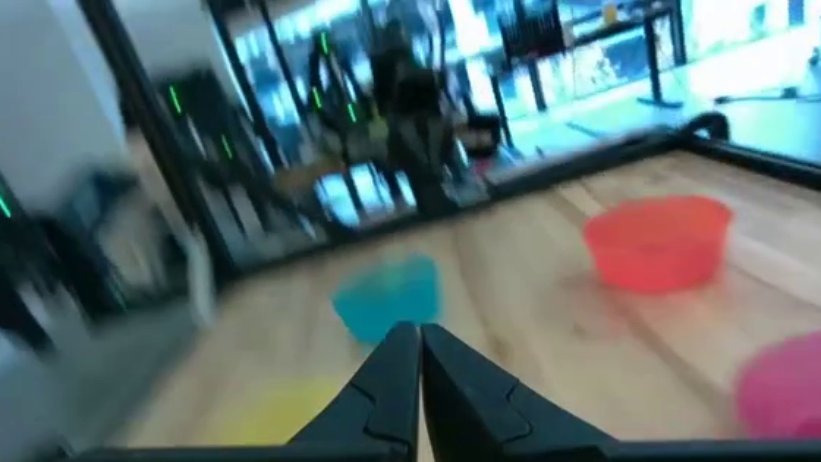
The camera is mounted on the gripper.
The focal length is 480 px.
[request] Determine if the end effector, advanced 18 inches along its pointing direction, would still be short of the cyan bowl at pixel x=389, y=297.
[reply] No
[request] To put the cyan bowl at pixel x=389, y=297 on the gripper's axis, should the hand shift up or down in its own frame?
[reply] down
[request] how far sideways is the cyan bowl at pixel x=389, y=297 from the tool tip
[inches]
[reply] 0.4 to the left
